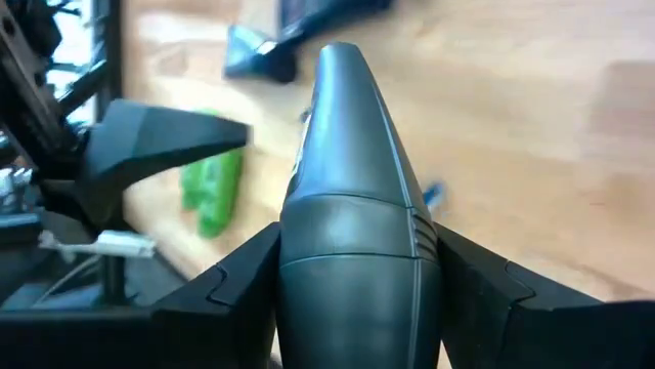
Question: Depth of the dark grey tube at (348, 194) from the viewer (meters)?
Answer: 0.078 meters

Question: In this picture, how far from the camera is the spot at pixel (299, 53) (meters)?
Answer: 0.250 meters

Question: Is the spot at pixel (328, 42) at a shallower depth than the spot at pixel (609, 47)? Write 1 for yes and 0 for no.
Answer: 0

Question: If you measured straight from the dark grey tube at (348, 194) to the spot at pixel (328, 42) with a ruler, what would you get (meters)?
Answer: 0.184 meters

Question: Distance from camera: which is greater, the spot at pixel (463, 168) or the spot at pixel (379, 146)?
Answer: The spot at pixel (463, 168)

Question: What depth would a depth sensor at the camera report for the spot at pixel (475, 183) (meters)?
Answer: 0.178 meters

Question: Give me the range from the camera to the spot at pixel (471, 124). [meters]
Answer: 0.176 meters

